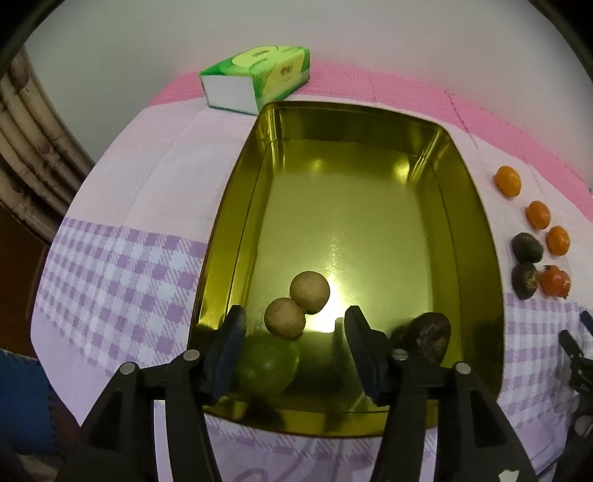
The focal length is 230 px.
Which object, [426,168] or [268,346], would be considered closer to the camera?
[268,346]

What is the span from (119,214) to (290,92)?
0.27 m

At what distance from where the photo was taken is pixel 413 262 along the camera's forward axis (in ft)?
0.52

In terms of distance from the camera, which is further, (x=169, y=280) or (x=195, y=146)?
(x=195, y=146)

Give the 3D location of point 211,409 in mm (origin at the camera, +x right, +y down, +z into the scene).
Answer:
(-40, 75, 85)

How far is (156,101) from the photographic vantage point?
0.998ft

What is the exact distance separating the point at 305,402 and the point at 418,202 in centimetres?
18.2

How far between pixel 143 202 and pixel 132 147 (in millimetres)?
141

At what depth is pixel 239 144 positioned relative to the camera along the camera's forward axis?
21.9cm

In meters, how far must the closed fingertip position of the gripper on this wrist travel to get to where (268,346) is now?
0.03

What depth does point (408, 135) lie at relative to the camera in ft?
0.60

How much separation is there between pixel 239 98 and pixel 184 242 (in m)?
0.19

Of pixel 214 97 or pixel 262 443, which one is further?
pixel 214 97

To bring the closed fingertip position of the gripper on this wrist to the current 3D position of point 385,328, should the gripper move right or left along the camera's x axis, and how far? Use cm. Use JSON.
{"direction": "right", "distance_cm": 6.1}

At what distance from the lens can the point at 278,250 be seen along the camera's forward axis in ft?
0.54

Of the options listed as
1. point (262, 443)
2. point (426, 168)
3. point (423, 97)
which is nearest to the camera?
point (262, 443)

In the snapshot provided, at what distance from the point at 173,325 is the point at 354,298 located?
13.1cm

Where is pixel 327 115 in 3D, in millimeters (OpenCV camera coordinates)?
(29, -126, 182)

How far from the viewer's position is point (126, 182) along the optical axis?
0.693 feet

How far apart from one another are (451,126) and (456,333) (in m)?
0.29

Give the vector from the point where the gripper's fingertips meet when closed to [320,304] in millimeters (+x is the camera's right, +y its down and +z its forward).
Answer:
(16, -4, 4)

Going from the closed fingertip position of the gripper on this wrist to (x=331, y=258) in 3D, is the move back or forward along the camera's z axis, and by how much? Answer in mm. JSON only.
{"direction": "forward", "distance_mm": 30}

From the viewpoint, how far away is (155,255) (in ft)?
0.55

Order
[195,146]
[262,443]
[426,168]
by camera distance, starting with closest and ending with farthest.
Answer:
1. [262,443]
2. [426,168]
3. [195,146]

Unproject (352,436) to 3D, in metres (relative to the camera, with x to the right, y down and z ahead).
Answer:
(0.025, 0.081, 0.075)

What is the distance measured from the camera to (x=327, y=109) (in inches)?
6.93

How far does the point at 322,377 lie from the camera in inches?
5.03
